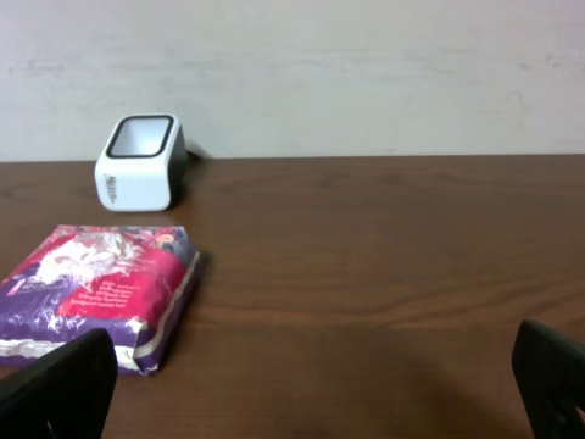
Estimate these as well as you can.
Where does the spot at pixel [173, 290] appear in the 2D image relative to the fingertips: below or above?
Above
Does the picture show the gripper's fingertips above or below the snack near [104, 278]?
Below
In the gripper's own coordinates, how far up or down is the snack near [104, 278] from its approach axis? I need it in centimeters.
Down: 8.4 cm
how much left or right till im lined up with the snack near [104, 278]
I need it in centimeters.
Left: 14.5 cm
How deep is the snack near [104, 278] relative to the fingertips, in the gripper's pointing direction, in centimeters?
16.3 cm
